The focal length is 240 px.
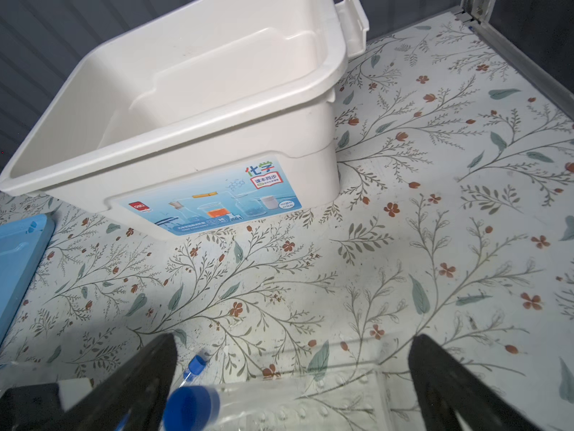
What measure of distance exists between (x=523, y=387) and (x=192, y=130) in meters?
0.30

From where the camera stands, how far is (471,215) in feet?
0.80

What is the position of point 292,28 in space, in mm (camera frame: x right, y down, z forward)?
(8, -229, 310)

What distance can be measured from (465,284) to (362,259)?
94mm

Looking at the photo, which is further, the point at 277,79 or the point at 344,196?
the point at 277,79

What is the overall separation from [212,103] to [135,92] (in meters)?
0.12

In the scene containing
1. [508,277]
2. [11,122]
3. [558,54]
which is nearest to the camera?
[508,277]

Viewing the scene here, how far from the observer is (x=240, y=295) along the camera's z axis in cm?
28.8

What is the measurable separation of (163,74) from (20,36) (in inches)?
11.27

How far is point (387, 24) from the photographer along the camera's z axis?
44.8 cm

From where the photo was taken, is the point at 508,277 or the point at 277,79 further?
the point at 277,79

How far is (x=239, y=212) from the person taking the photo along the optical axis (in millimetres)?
294

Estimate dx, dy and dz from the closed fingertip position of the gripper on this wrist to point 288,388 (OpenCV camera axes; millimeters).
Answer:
(0, 102, 133)

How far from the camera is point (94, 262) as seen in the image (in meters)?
0.40

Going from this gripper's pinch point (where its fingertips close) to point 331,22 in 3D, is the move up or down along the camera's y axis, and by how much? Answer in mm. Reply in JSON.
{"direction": "up", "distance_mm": 180}

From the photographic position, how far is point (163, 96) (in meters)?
0.38

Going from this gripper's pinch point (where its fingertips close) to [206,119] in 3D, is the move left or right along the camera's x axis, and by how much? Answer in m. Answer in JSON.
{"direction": "left", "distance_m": 0.056}

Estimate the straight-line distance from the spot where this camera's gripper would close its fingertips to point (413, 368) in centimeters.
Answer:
5.0

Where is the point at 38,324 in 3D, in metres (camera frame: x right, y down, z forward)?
(-0.368, 0.152, 0.371)

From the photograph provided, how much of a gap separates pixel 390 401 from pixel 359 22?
0.967 ft

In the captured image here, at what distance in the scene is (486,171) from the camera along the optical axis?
25.8 centimetres

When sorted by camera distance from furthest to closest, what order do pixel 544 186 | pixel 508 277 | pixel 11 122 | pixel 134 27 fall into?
pixel 11 122 → pixel 134 27 → pixel 544 186 → pixel 508 277

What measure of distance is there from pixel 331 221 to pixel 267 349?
5.83 inches

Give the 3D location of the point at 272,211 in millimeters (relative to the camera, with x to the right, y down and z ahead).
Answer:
(-18, -6, 297)

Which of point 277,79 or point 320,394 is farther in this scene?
point 277,79

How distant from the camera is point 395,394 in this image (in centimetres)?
20.2

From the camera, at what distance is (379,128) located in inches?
13.10
